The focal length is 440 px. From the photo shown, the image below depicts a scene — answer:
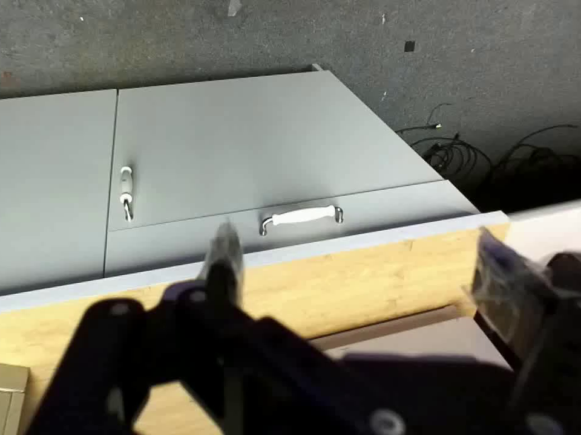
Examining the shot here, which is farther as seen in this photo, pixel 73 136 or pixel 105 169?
pixel 73 136

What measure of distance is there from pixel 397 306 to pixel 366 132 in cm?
41.3

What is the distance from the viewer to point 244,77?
4.521 feet

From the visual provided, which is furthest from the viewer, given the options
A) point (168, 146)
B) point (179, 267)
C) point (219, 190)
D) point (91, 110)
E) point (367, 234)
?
point (91, 110)

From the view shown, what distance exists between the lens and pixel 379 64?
1.507 m

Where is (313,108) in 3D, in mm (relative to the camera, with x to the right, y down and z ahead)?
(54, -267, 1090)

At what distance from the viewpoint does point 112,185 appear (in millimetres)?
780

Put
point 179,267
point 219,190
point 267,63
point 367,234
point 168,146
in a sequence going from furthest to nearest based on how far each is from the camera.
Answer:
1. point 267,63
2. point 168,146
3. point 219,190
4. point 367,234
5. point 179,267

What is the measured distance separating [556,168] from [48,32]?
6.828 ft

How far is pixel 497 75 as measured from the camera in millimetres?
1690

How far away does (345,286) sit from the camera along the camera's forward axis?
2.263ft

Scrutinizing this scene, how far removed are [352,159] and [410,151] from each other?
0.129m

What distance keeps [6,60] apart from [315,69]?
0.881 m

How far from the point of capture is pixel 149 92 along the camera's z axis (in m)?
1.139

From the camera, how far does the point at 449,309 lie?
2.596ft

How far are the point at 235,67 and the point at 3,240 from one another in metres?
0.899

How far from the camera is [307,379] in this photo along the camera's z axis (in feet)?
0.262

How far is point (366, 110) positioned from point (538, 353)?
1055 millimetres

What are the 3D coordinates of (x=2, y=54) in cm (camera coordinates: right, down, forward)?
(-76.5, -43.4, 114.1)

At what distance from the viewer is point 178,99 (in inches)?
43.63

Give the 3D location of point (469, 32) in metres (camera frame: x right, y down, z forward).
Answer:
(0.604, -0.628, 1.549)

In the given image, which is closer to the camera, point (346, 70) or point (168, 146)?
point (168, 146)

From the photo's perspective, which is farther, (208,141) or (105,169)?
(208,141)
